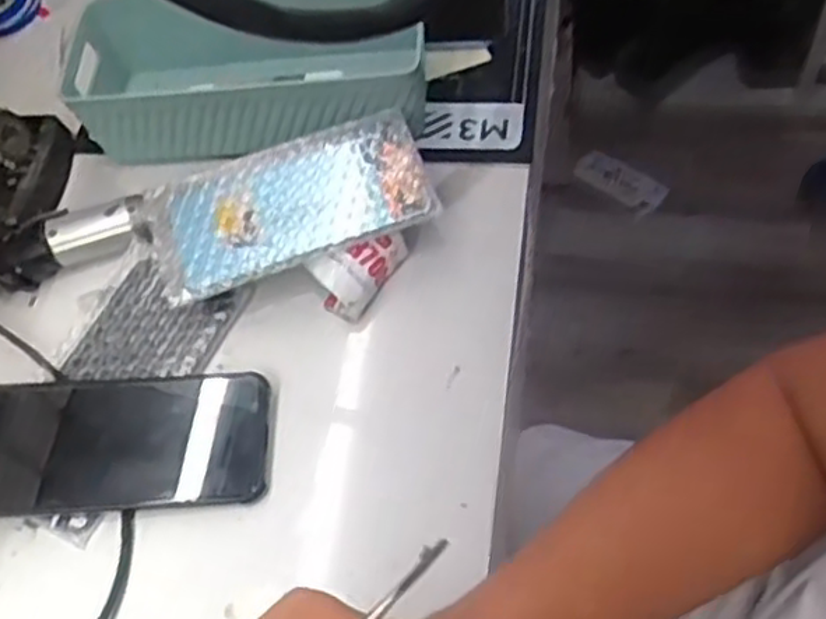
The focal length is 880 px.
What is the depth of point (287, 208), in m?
0.550
